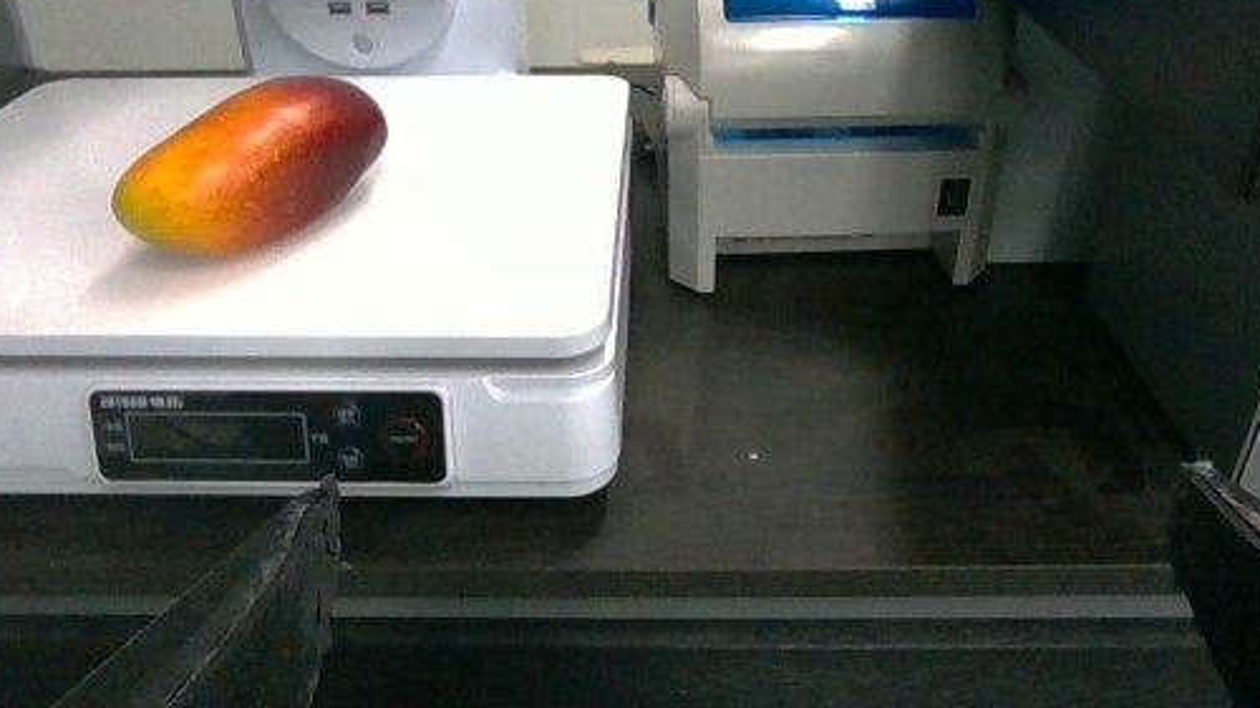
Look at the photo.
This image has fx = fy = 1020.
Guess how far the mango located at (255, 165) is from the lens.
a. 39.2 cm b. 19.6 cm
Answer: a. 39.2 cm
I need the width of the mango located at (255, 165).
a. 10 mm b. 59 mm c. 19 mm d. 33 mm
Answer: b. 59 mm
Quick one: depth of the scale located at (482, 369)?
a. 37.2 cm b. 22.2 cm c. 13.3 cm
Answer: a. 37.2 cm
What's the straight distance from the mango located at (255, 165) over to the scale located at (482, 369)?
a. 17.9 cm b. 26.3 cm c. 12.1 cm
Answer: c. 12.1 cm
